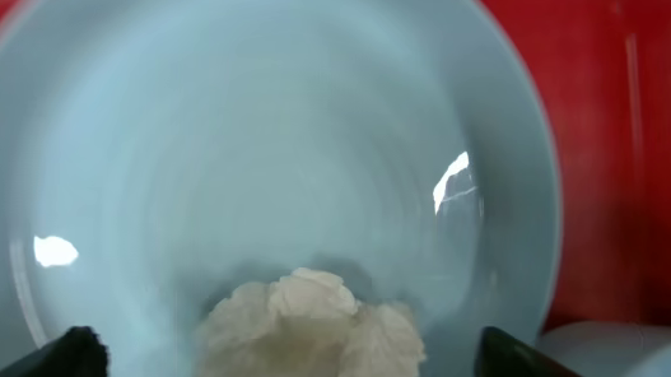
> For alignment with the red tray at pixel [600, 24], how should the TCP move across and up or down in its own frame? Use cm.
Aligning the claw with the red tray at pixel [600, 24] in the gripper's own frame takes 12.7 cm to the right and 6.4 cm up.
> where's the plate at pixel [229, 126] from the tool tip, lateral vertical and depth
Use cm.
Seen from the gripper's frame, the fingertips reach the plate at pixel [229, 126] by moving 2.0 cm to the left, 3.4 cm up and 6.3 cm forward.
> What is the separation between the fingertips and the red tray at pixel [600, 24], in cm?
The Euclidean distance from the gripper fingertips to the red tray at pixel [600, 24] is 18.1 cm.
